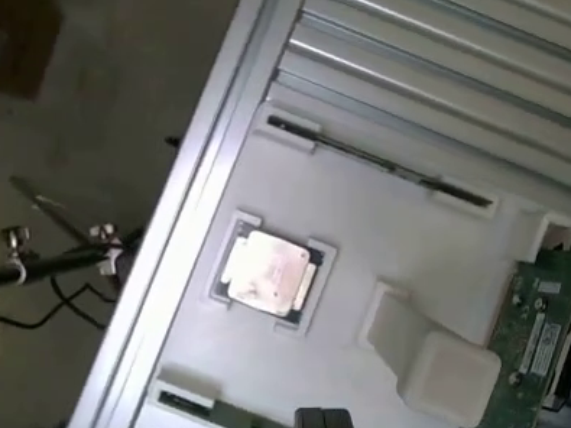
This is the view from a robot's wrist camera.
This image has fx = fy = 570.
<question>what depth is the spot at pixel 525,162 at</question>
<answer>Approximately 13.6 in</answer>
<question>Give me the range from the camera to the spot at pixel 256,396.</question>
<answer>Approximately 13.1 in</answer>
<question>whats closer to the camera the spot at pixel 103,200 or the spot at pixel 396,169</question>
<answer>The spot at pixel 396,169</answer>
